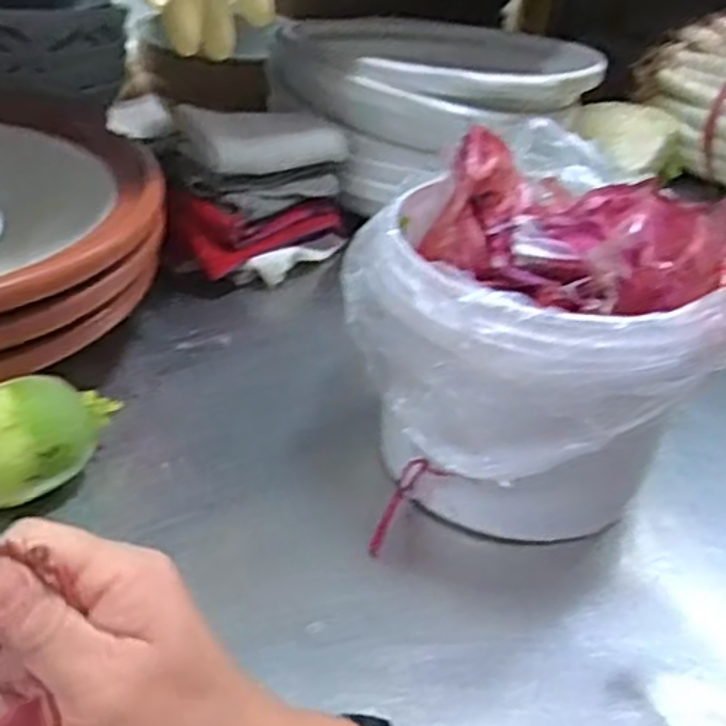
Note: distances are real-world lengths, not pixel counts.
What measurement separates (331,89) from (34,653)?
693 mm

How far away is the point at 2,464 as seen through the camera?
0.492 m

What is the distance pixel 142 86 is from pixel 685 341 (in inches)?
32.11

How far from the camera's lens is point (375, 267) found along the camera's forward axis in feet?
1.672

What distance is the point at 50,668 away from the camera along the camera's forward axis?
0.275 meters

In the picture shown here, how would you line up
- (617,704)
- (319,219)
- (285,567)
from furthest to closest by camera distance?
(319,219), (285,567), (617,704)

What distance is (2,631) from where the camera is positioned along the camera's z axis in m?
0.278

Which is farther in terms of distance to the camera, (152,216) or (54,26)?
(54,26)

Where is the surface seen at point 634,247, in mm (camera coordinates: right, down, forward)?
(142, -60, 470)

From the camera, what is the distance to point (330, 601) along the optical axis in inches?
19.37

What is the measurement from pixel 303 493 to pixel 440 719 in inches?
6.79

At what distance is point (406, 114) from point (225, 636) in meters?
0.509

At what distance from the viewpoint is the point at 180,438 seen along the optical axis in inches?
23.49

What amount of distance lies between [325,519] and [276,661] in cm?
10.8

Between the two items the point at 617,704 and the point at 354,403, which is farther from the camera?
the point at 354,403

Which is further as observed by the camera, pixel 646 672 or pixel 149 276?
pixel 149 276

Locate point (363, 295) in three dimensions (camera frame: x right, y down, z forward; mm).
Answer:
(0, -39, 516)

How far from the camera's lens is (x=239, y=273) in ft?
2.469

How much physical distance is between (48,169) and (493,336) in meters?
0.386

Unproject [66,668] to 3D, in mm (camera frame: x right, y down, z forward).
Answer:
(-89, 92, 273)

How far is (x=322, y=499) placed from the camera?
0.563 meters

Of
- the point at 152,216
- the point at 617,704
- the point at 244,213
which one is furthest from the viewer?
the point at 244,213

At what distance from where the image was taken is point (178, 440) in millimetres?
595
